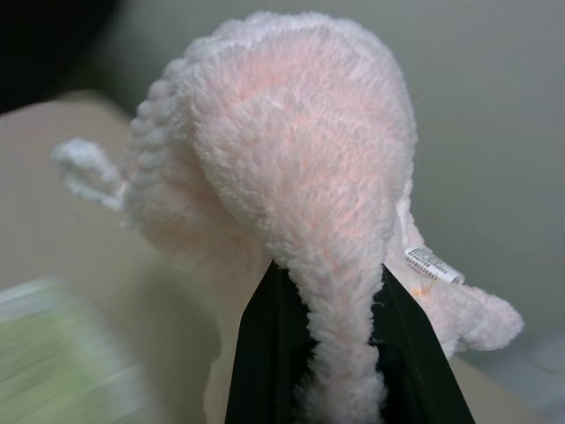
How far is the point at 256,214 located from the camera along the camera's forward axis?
0.07 m

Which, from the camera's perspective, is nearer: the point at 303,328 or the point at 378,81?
the point at 303,328

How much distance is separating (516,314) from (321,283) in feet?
0.39

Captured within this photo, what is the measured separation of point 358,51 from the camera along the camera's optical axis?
0.09m

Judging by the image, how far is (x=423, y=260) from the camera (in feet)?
0.46

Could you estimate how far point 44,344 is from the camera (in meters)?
0.24

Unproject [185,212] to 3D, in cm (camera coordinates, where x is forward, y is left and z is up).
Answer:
(11.2, 3.1, 0.0)

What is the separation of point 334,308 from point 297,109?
0.139ft

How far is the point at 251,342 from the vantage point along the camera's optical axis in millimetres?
61

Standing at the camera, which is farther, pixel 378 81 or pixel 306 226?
pixel 378 81

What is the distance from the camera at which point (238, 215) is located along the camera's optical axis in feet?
0.24

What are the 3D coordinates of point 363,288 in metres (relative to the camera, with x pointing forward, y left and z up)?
(0.062, -0.014, -0.013)

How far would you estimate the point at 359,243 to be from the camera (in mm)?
63

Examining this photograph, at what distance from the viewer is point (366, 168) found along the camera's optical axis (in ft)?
0.23

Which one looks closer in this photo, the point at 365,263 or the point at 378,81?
the point at 365,263

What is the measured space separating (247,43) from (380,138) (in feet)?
0.13

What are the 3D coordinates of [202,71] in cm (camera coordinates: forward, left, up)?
(8.3, 1.9, 3.4)

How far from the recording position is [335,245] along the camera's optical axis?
0.204 feet

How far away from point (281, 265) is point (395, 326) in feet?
0.08

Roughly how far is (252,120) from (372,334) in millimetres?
48

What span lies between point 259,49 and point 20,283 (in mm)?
285
